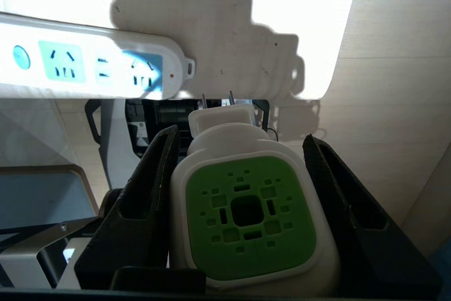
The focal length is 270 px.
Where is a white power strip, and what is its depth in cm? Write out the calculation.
Position in the image: (34, 52)
Opposite edges: (74, 91), (84, 25)
Size in pixels = sqrt((84 - 74)**2 + (91 - 25)**2) = 67 px
Real size ~ 5.8 cm
Distance from the camera = focal length * real size / size in pixels = 270 * 5.8 / 67 = 23.4 cm
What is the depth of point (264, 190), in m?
0.09
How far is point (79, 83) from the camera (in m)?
0.24
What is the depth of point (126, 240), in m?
0.07
